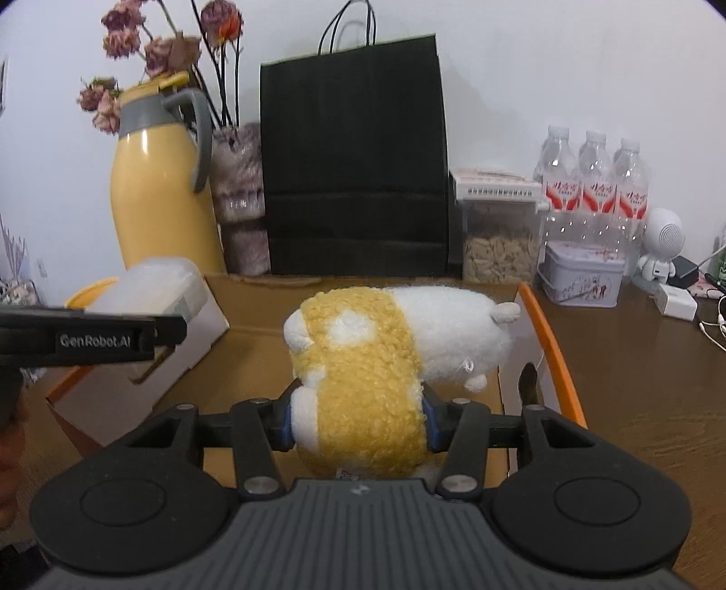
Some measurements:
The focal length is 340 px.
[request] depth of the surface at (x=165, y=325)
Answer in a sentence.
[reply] The distance from the camera to the surface at (x=165, y=325) is 15.3 centimetres.
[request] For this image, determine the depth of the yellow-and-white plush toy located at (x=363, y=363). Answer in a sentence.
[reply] The depth of the yellow-and-white plush toy located at (x=363, y=363) is 11.8 centimetres.
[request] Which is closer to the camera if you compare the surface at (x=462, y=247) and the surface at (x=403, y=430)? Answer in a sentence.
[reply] Of the surface at (x=462, y=247) and the surface at (x=403, y=430), the shallower in depth is the surface at (x=403, y=430).
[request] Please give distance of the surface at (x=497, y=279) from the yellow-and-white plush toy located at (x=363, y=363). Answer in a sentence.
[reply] A straight line from the surface at (x=497, y=279) to the yellow-and-white plush toy located at (x=363, y=363) would be 34.4 centimetres long.
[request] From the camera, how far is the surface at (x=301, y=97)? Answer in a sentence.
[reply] Along the camera's viewing axis, the surface at (x=301, y=97) is 38.5 centimetres out.
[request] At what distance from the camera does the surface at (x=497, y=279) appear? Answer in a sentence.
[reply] Looking through the camera, the surface at (x=497, y=279) is about 41.1 centimetres away.
